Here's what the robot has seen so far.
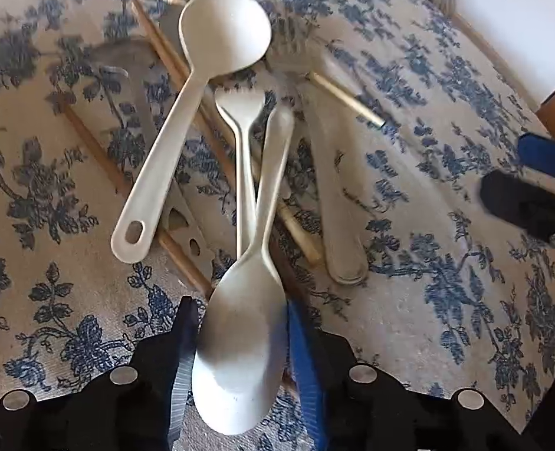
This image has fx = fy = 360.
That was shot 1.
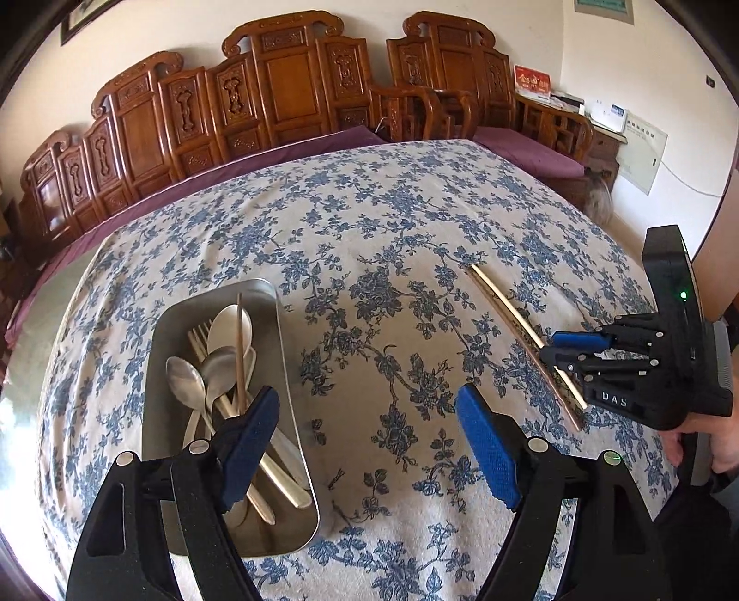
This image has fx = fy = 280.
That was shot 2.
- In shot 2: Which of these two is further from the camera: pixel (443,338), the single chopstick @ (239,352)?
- pixel (443,338)
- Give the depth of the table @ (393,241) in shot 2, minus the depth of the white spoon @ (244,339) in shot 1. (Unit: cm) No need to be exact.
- 23 centimetres
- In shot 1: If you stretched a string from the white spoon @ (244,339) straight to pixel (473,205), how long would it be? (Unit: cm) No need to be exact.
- about 17 centimetres
